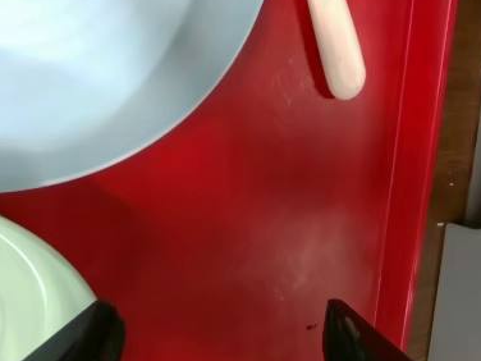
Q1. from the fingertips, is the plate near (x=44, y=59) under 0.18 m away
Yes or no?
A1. yes

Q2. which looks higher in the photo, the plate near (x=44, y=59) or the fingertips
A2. the plate near (x=44, y=59)

